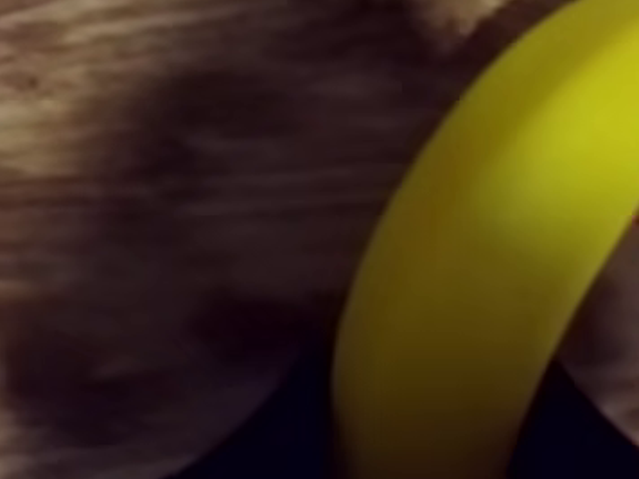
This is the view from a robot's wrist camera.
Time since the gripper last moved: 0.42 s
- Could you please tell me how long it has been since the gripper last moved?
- It has been 0.42 s since the gripper last moved.
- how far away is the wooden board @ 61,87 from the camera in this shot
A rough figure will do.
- About 0.11 m
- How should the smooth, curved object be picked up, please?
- Gently, gripping across its middle
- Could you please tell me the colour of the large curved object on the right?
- Yellow
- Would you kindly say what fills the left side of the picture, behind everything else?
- It looks like a brown surface with a wood-like grain.
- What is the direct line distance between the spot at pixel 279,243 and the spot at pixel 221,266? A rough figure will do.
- About 0.01 m
